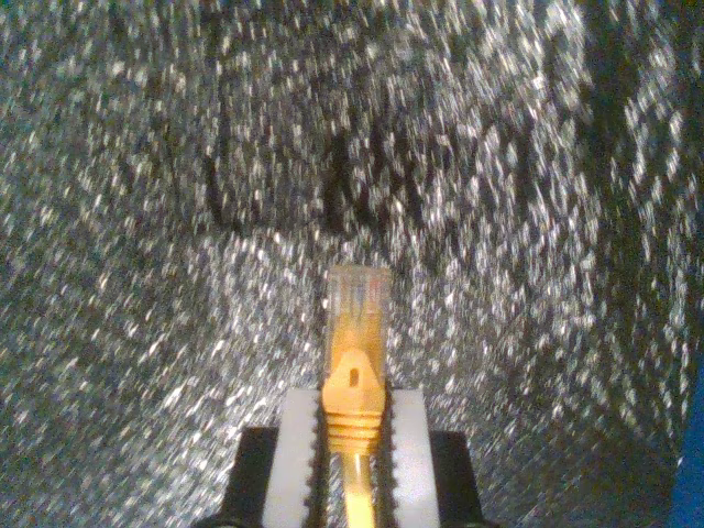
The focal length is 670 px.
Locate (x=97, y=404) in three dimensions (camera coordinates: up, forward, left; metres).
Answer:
(-0.052, 0.244, 0.095)

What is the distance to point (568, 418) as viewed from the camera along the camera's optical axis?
0.282m

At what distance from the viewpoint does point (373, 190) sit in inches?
8.95

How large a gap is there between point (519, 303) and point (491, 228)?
3.5cm

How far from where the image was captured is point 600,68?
0.221 metres

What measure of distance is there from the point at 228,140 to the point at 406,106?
5.8 centimetres

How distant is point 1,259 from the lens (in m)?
0.217

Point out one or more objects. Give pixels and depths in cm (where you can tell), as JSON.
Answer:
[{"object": "network cable", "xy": [353, 374]}, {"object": "glittering black textured mat", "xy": [133, 363], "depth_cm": 24.0}]

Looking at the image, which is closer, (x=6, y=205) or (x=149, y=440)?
(x=6, y=205)

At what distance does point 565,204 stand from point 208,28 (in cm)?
13.4

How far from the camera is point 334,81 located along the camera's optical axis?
0.210 meters

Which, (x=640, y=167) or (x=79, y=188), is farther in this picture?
(x=640, y=167)

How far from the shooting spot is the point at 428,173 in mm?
227

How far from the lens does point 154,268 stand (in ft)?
0.746

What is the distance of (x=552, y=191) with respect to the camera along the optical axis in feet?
0.779

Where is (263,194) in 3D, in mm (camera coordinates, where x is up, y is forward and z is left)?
(22, 222, 32)

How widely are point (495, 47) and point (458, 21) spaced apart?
0.015 m

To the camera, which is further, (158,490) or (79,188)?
(158,490)
